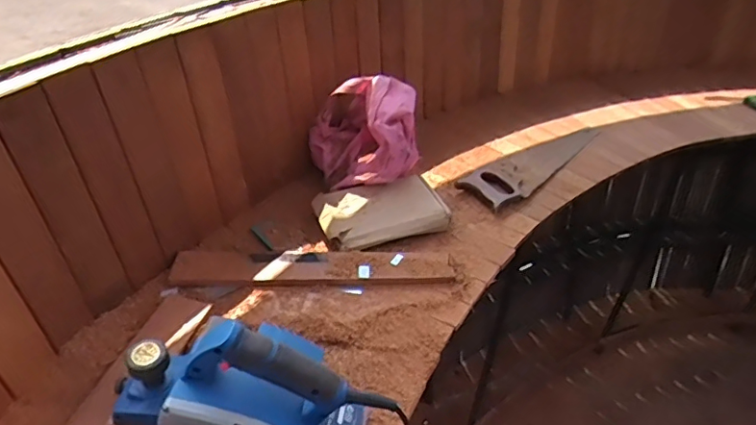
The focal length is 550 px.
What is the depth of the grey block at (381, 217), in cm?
94.1
